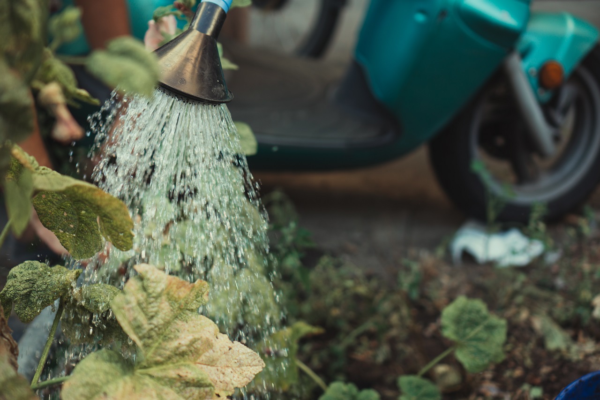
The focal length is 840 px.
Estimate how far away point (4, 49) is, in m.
0.685
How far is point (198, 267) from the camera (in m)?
1.097
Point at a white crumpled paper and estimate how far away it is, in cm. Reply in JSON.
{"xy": [494, 245], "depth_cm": 178.1}
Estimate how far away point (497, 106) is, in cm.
186.0
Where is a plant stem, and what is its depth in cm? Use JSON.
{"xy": [47, 345], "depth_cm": 86.4}
